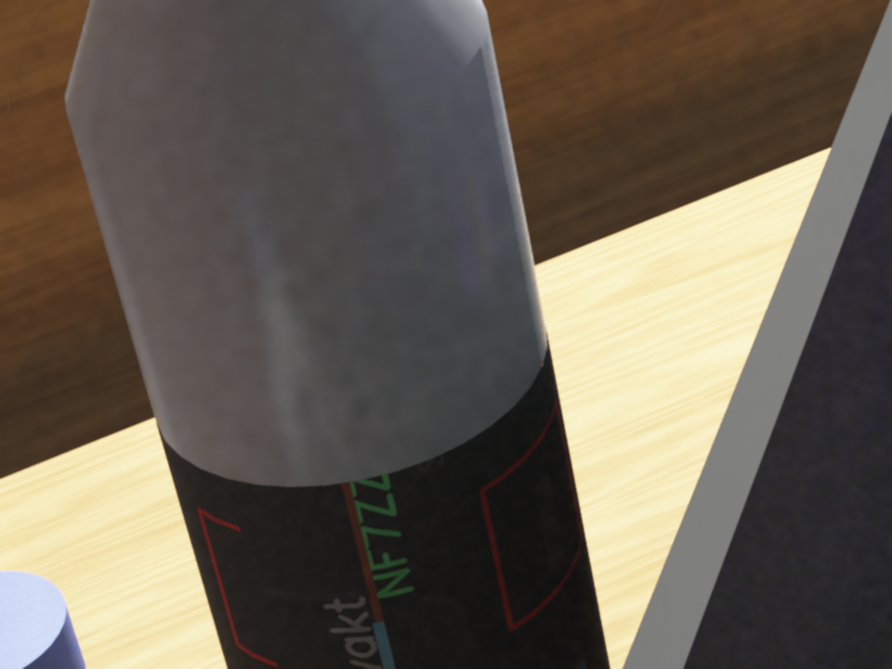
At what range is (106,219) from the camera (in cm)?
53.6

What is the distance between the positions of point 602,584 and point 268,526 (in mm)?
216

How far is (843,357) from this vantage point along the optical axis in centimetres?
56.4

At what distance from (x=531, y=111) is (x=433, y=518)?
41.4 cm

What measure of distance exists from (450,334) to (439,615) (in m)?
0.067

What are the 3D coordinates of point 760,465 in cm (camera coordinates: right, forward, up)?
(6.0, 50.0, -2.5)

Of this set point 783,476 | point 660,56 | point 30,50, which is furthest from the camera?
point 660,56

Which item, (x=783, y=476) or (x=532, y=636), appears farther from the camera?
(x=532, y=636)

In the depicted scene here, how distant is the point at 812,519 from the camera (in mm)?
542

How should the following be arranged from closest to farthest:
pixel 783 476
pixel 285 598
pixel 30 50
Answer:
pixel 783 476
pixel 285 598
pixel 30 50

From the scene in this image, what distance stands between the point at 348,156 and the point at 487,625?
12.0cm

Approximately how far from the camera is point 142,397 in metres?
0.932

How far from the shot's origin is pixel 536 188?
0.963 metres

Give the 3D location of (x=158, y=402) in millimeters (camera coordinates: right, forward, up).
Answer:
(-61, 560, -14)

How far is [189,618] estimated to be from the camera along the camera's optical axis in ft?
2.537

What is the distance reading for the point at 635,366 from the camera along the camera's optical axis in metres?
0.842

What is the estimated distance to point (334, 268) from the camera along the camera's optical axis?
517mm

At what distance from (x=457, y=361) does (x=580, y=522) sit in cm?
7.5

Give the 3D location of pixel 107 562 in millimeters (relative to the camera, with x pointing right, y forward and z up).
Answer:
(-103, 804, -69)

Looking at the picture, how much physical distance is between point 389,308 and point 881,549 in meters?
0.149

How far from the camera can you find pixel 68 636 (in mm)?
423

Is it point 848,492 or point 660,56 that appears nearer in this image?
point 848,492
